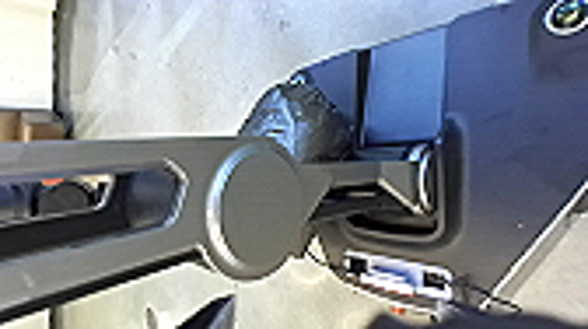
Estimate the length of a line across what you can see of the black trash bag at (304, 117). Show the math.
Real span ≈ 18.9 cm
Endpoints: (260, 99), (351, 136)
Span in pixels = √((351 - 260)² + (136 - 99)²) = 98 px
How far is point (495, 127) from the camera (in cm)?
51.2
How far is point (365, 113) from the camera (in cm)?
70.0
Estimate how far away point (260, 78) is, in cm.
127.2
